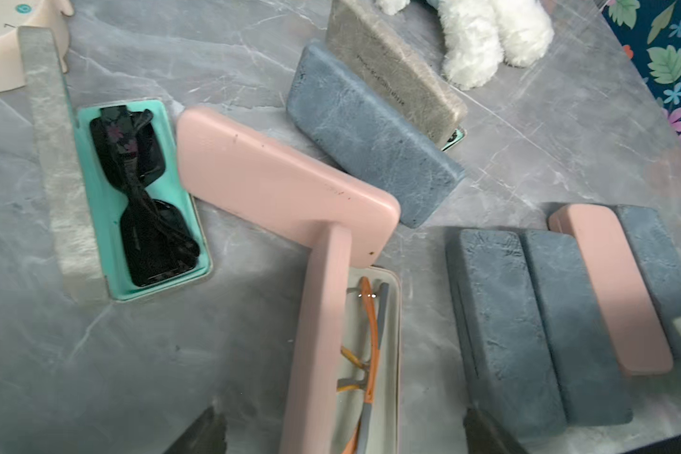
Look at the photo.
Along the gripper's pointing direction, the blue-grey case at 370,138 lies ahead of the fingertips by 20.7 centimeters.
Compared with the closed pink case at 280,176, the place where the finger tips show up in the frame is lower.
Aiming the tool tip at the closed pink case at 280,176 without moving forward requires 5.0 centimeters left and 2.6 centimeters up.
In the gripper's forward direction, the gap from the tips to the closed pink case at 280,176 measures 15.3 centimeters.
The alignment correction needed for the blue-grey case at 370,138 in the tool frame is 1.4 centimeters right and 4.1 centimeters up.
